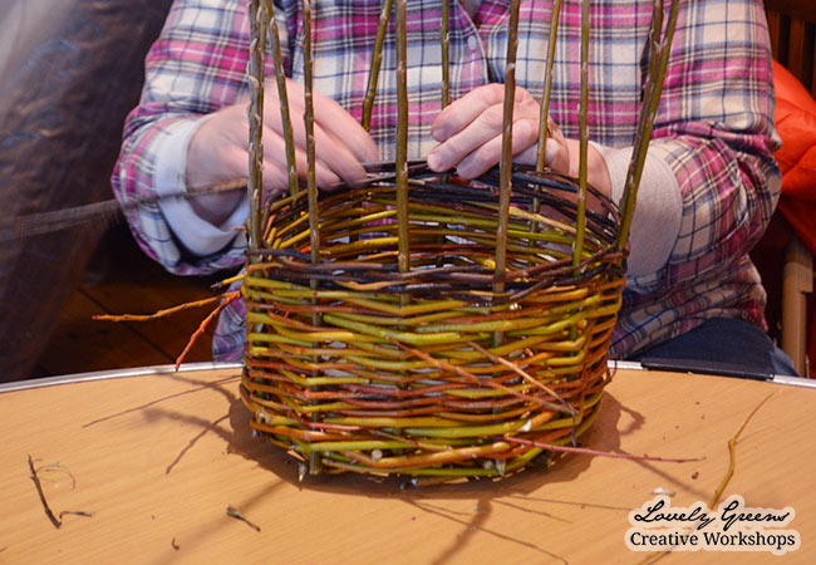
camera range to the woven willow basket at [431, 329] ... 0.72 m.
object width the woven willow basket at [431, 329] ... 0.23 m.
